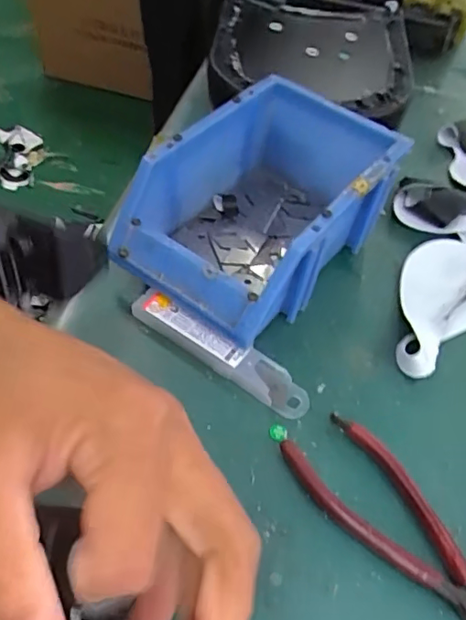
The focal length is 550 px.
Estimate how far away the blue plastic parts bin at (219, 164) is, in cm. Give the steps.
Edge pixels: (319, 96), (181, 306)
Real span ≈ 17.3 cm
Apparent span = √((319 − 181)² + (306 − 96)²) = 251 px
Depth = focal length × real span / apparent span = 550 × 17.3 / 251 = 37.9 cm
